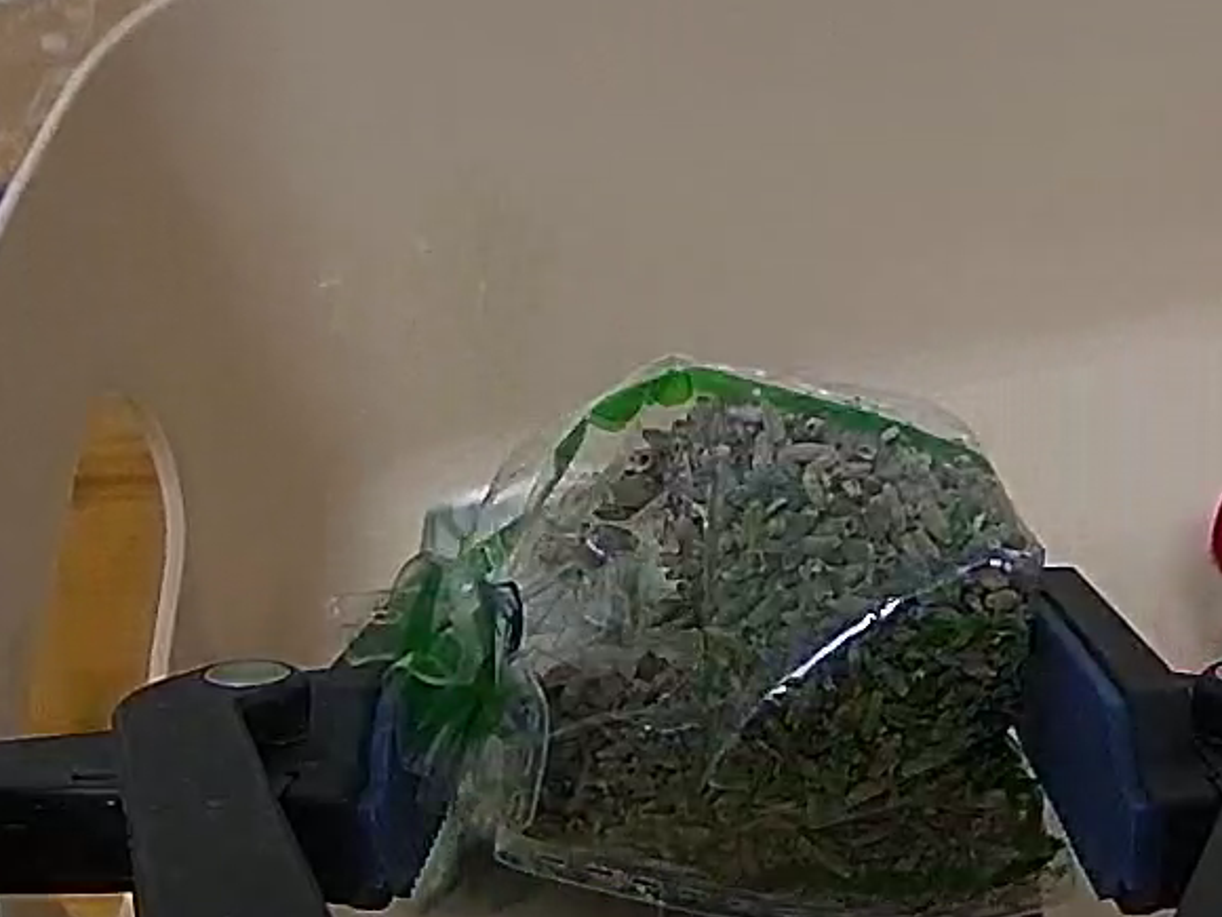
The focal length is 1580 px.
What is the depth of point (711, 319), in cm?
29.0
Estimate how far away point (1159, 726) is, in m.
0.106
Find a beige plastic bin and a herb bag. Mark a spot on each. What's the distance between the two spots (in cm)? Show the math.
Beige plastic bin: pixel (1199, 144), depth ≈ 28.6 cm
Herb bag: pixel (719, 656), depth ≈ 12.9 cm
Gap across the image ≈ 10.0 cm
Depth gap = 28.6 - 12.9 = 15.7 cm
Distance = sqrt(gap across the image^2 + depth gap^2) = sqrt(10.0^2 + 15.7^2) = 18.6 cm
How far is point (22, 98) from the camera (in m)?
0.442
